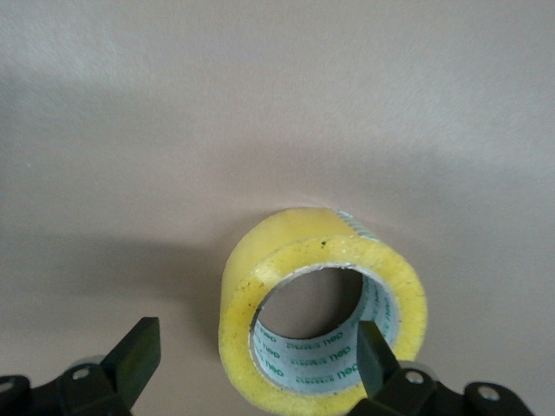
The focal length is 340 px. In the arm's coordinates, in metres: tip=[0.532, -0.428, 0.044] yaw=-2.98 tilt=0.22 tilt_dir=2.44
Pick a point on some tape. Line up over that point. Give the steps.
Tape: pixel (288, 376)
Where the gripper would land: (259, 338)
Offset right in the image ≈ 0.016 m
Offset up in the image ≈ -0.029 m
Image right, in the arm's axes = (cos(yaw), sin(yaw)) = (cos(-2.98), sin(-2.98)) = (-0.987, -0.161)
Image up, in the arm's axes = (-sin(yaw), cos(yaw)) = (0.161, -0.987)
Move = offset right × image right + offset up × image up = 0.016 × (-0.987, -0.161) + (-0.029) × (0.161, -0.987) = (-0.020, 0.026) m
Target = tip + move = (0.532, -0.428) + (-0.020, 0.026) = (0.512, -0.402) m
Length of the move = √((-0.020)² + 0.026²) = 0.033 m
Lined up before moving (within 0.02 m)? 0.033 ≥ 0.02, so no
